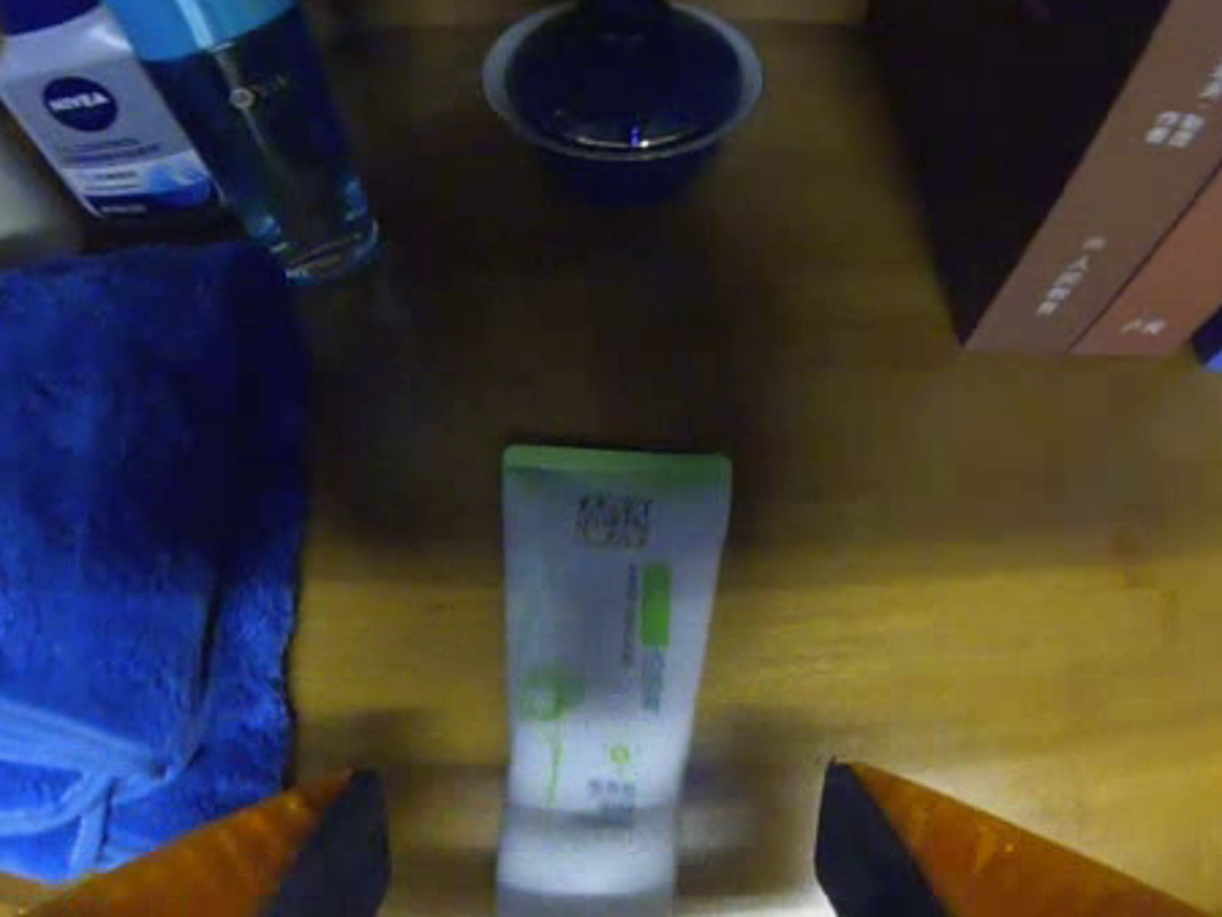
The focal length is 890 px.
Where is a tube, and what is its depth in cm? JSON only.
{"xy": [602, 697], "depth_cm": 17.9}
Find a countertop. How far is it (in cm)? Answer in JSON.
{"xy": [1019, 556], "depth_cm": 21.0}
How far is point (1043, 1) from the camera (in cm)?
15.7
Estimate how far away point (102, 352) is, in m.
0.176
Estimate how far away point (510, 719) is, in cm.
18.4
